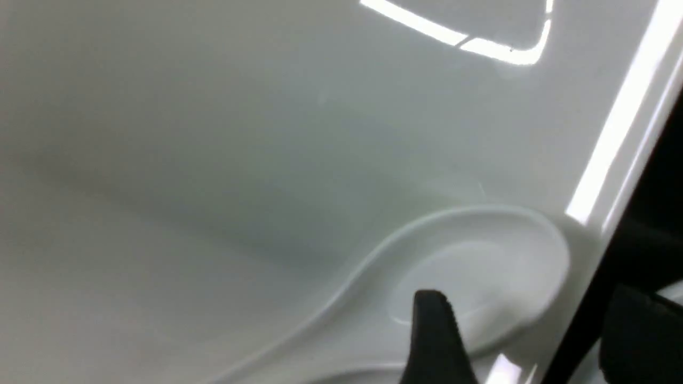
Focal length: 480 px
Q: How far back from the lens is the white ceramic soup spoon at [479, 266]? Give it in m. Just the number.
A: 0.155
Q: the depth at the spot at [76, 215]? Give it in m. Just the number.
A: 0.154
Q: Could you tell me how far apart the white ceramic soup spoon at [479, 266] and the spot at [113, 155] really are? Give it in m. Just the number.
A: 0.120
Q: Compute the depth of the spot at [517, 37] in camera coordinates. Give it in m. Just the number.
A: 0.142
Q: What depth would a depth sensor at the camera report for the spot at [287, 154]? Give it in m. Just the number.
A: 0.151
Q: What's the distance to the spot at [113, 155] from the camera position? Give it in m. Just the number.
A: 0.151
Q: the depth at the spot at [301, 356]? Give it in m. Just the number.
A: 0.161
